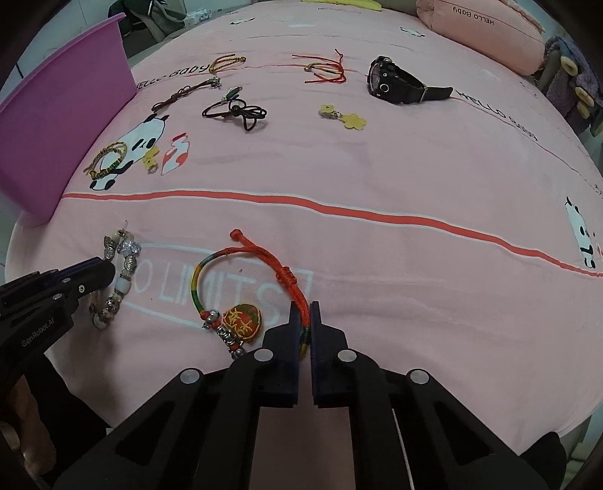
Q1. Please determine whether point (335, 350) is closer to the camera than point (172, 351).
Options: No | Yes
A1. Yes

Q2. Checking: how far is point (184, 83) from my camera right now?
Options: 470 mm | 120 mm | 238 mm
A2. 238 mm

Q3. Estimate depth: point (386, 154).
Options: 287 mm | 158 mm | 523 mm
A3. 158 mm

